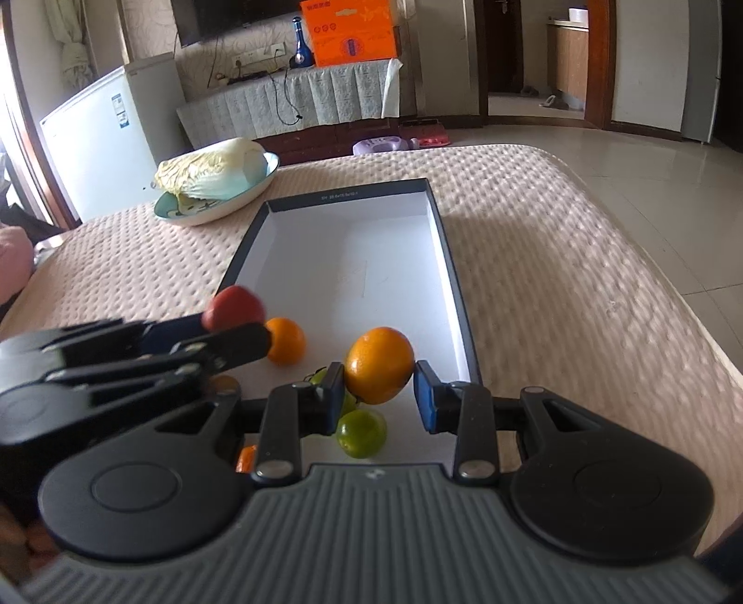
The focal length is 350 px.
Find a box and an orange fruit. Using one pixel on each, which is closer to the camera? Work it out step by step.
Box: pixel (347, 30), depth ≈ 129.2 cm
Orange fruit: pixel (380, 359), depth ≈ 13.5 cm
Compare the depths: 13.5 < 129.2
Closer: orange fruit
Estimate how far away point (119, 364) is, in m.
0.10
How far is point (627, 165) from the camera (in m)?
1.56
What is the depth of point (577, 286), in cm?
25.4
